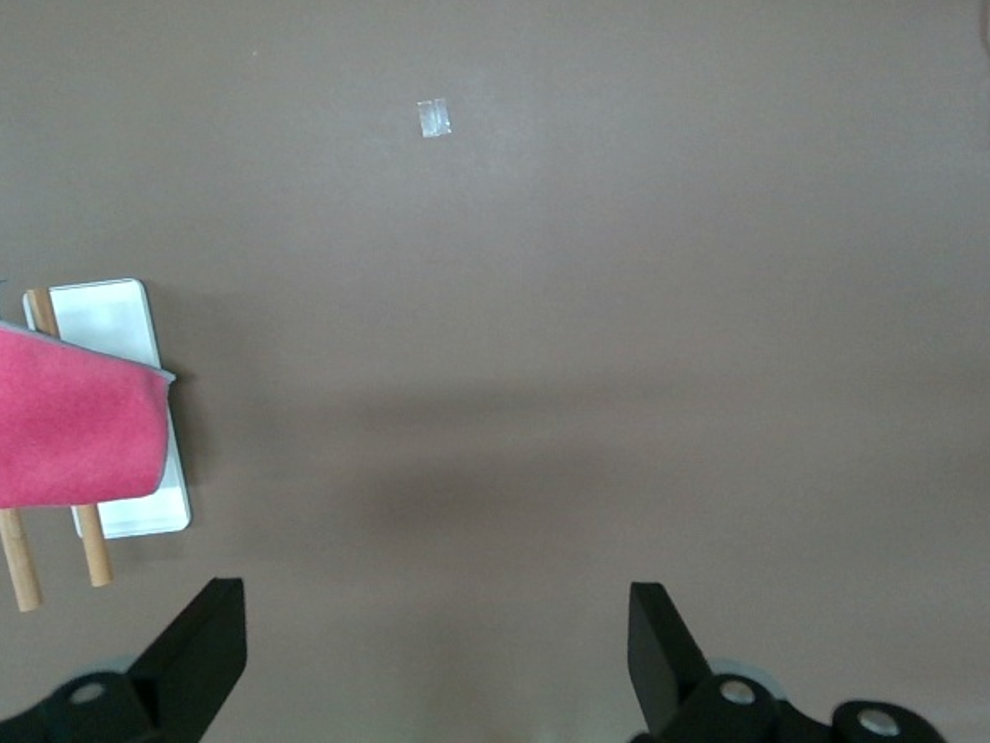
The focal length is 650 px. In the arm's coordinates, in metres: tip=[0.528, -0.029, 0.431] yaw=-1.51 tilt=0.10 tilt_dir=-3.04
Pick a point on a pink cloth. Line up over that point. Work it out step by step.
Pink cloth: pixel (57, 423)
Spot straight below the gripper: (468, 325)
Offset right in the image ≈ -0.308 m
Offset up in the image ≈ -0.048 m
Image right, in the arm's axes = (cos(yaw), sin(yaw)) = (cos(-1.51), sin(-1.51)) = (0.061, -0.998)
Image up, in the arm's axes = (-sin(yaw), cos(yaw)) = (0.998, 0.061)
Move = offset right * image right + offset up * image up = -0.308 * (0.061, -0.998) + (-0.048) * (0.998, 0.061) = (-0.067, 0.304) m
New position = tip + move = (0.528, -0.029) + (-0.067, 0.304) = (0.461, 0.275) m
Length of the move = sqrt((-0.067)^2 + 0.304^2) = 0.311 m
Already lined up (within 0.02 m)? 0.311 >= 0.02, so no
